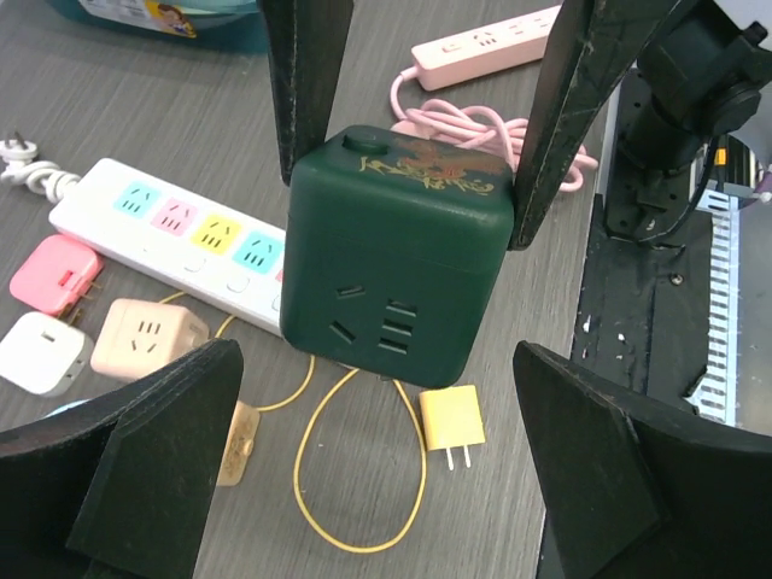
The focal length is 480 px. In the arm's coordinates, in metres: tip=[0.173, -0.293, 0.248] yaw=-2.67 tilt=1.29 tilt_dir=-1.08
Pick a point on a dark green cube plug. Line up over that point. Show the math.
Dark green cube plug: pixel (401, 226)
Going straight down, the gripper lands at: (376, 350)
Gap right in the image ≈ 0.008 m
Gap up in the image ≈ 0.016 m
Image right, in the arm's axes = (cos(yaw), sin(yaw)) = (cos(-2.67), sin(-2.67)) = (-0.891, -0.454)
Image up, in the arm's axes = (-sin(yaw), cos(yaw)) = (0.454, -0.891)
Move = gap right · image right + gap up · image up = 0.008 · (-0.891, -0.454) + 0.016 · (0.454, -0.891) = (0.000, -0.018) m
Target = tip + move = (0.173, -0.293) + (0.000, -0.018) = (0.173, -0.311) m
Length of the move = √(0.000² + (-0.018)²) = 0.018 m
Lined up before the move (within 0.02 m)? 0.018 < 0.02, so yes
